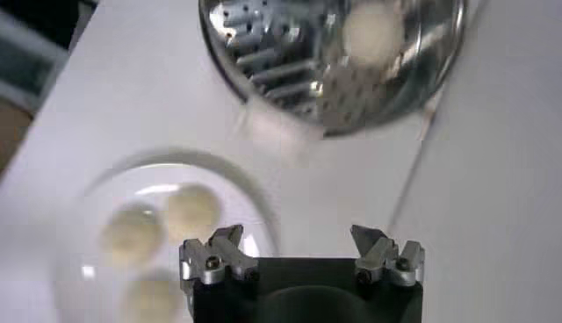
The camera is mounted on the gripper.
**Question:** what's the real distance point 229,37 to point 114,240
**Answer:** 33.9 centimetres

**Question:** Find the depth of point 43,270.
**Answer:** 41.3 centimetres

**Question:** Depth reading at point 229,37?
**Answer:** 33.0 centimetres

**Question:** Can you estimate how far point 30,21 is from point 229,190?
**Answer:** 85.4 centimetres

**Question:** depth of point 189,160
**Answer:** 45.6 centimetres

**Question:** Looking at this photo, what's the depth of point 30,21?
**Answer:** 81.2 centimetres

